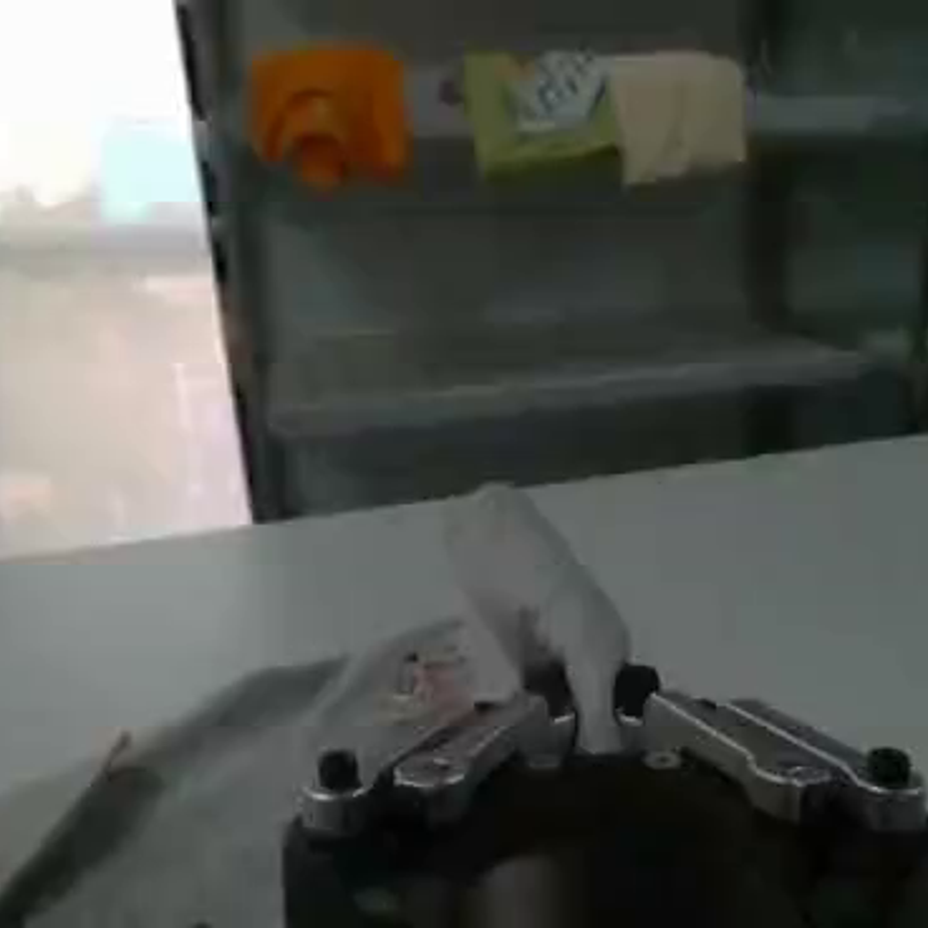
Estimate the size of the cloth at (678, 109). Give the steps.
Actual size ≈ 15.8 cm
Opposite edges: (671, 51), (687, 174)
Size in the image = √((687 − 671)² + (174 − 51)²) = 124 px
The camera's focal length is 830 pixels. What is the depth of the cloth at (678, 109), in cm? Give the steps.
Distance from the camera = focal length × actual size / size in the image = 830 × 15.8 / 124 = 105.8 cm
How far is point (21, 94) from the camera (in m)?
1.400
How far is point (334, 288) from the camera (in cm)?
141.0
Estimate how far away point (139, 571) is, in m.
0.503
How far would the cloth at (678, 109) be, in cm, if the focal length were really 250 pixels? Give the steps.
Distance from the camera = focal length × actual size / size in the image = 250 × 15.8 / 124 = 31.9 cm
